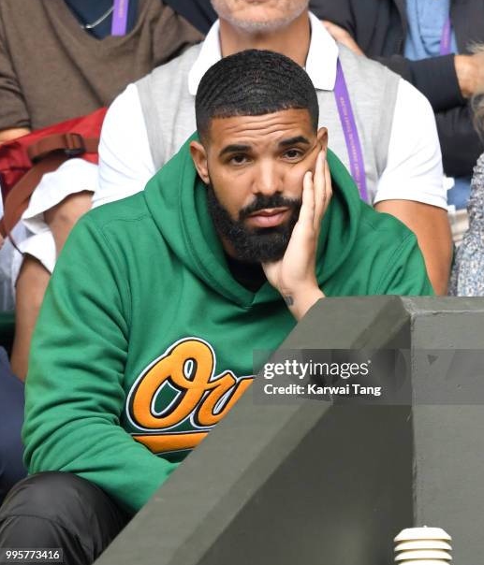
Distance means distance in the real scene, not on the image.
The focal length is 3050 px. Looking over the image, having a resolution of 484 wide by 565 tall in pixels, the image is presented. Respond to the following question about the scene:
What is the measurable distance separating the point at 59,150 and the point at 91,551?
4.00 m

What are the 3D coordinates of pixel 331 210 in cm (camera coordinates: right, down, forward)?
(24, -19, 804)

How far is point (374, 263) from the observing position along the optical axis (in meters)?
7.75

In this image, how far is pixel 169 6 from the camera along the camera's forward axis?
11265 millimetres

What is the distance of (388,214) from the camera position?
8.16 metres

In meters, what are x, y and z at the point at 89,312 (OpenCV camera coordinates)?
(-0.36, 0.07, 7.25)

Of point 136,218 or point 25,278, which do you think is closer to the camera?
point 136,218

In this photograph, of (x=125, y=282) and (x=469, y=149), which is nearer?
(x=125, y=282)

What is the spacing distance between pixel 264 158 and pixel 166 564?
2752mm

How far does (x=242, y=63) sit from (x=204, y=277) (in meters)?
0.59

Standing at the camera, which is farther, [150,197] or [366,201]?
[366,201]

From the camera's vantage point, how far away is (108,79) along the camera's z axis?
10.9m

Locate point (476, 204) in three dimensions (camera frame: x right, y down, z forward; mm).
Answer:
(685, -228, 8875)

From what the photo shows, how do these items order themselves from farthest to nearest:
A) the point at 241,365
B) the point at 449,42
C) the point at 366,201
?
the point at 449,42, the point at 366,201, the point at 241,365

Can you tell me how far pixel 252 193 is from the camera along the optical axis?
24.9ft

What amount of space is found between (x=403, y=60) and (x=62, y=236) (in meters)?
1.61

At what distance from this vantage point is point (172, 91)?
9.80 meters

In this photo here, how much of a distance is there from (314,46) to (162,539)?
16.6 feet

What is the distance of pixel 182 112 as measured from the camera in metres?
9.66

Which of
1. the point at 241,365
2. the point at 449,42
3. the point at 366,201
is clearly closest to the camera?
the point at 241,365

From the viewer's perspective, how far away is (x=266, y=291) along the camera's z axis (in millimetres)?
7730

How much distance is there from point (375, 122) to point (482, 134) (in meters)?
0.69

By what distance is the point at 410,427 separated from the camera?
6.23 m
